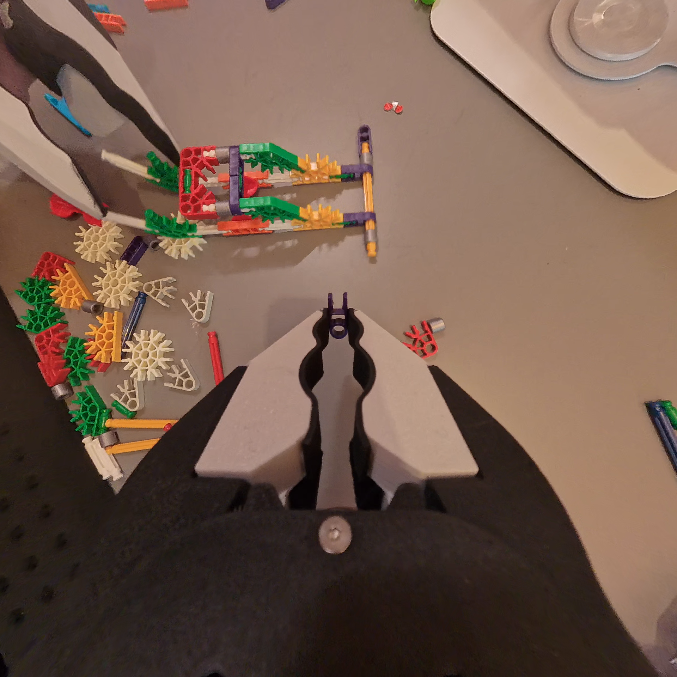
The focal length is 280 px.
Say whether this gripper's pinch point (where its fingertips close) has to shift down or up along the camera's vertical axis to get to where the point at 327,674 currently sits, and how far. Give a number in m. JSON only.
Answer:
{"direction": "down", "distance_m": 0.058}

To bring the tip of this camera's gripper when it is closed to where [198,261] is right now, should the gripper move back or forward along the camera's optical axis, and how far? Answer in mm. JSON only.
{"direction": "forward", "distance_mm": 68}

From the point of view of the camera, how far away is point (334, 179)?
214 millimetres

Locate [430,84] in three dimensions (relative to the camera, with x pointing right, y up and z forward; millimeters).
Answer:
(71, 197, 220)

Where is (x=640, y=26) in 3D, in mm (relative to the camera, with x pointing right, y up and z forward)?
(208, 215, 196)

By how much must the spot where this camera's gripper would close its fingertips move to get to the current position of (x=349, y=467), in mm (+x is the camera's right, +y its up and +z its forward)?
(7, -101, 39)

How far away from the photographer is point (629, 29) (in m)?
0.196

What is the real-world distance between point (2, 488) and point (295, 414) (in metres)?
0.254

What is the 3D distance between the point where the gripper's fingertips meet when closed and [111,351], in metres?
0.176

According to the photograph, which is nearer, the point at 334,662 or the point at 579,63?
the point at 334,662

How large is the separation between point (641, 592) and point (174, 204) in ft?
1.331

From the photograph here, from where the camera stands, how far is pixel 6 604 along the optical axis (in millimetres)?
179

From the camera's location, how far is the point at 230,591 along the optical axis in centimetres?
4.3

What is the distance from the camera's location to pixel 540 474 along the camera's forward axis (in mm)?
63

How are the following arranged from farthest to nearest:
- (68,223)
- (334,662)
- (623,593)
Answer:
(68,223) > (623,593) > (334,662)

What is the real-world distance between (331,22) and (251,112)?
101mm

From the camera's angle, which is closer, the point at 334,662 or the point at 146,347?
the point at 334,662

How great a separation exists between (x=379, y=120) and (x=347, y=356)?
18.4cm

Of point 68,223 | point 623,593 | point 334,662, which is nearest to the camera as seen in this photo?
point 334,662

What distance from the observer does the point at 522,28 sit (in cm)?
21.3

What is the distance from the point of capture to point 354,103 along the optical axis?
224 millimetres

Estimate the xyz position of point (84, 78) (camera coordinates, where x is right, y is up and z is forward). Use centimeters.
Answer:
(-15.3, 15.7, 17.1)

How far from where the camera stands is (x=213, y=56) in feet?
0.793

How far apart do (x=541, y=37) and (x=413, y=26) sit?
9.6 centimetres

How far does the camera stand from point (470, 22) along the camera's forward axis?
21.8cm

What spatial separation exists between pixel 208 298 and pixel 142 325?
0.193 feet

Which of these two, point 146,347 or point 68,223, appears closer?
point 146,347
